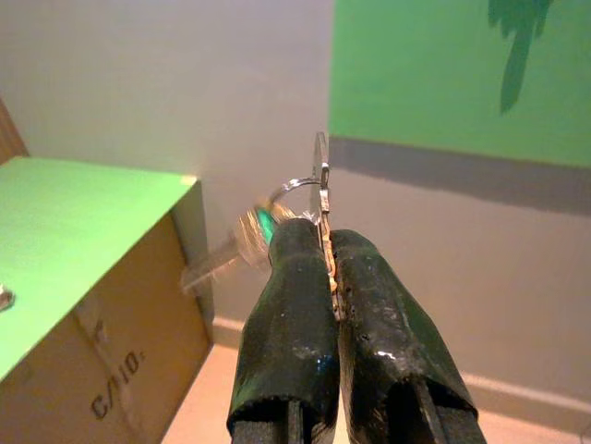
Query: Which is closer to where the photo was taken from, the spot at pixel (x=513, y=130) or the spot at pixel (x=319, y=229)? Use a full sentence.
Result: Measured from the camera, the closer of the spot at pixel (x=513, y=130) and the spot at pixel (x=319, y=229) is the spot at pixel (x=319, y=229).
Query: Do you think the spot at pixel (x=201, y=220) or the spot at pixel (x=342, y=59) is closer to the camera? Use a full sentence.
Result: Of the spot at pixel (x=201, y=220) and the spot at pixel (x=342, y=59), the camera is closer to the spot at pixel (x=342, y=59).
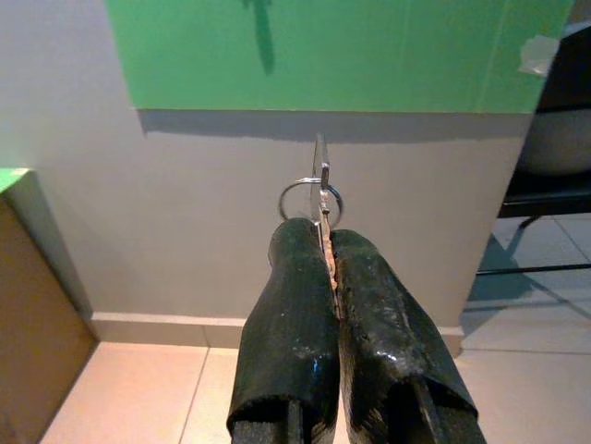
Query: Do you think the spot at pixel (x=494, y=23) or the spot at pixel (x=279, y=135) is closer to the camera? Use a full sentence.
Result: When the spot at pixel (x=494, y=23) and the spot at pixel (x=279, y=135) are compared by distance to the camera, the closer is the spot at pixel (x=494, y=23).
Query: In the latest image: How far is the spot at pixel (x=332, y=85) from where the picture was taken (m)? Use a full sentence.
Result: The picture puts the spot at pixel (x=332, y=85) at a depth of 0.536 meters.
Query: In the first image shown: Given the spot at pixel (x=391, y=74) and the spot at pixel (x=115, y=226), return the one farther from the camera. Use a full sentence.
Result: Of the spot at pixel (x=391, y=74) and the spot at pixel (x=115, y=226), the more remote from the camera is the spot at pixel (x=115, y=226).
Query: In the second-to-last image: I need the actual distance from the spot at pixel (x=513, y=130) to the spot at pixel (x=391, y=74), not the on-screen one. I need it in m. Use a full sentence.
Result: The spot at pixel (x=391, y=74) lies at a distance from the spot at pixel (x=513, y=130) of about 0.169 meters.
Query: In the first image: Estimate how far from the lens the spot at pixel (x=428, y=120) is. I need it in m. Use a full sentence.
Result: The spot at pixel (x=428, y=120) has a depth from the camera of 0.496 meters.
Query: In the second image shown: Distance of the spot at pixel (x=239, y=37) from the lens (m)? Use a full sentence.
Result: The spot at pixel (x=239, y=37) has a depth from the camera of 0.509 meters.
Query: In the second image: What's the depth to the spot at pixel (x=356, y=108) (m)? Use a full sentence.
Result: The spot at pixel (x=356, y=108) is at a depth of 0.553 meters.
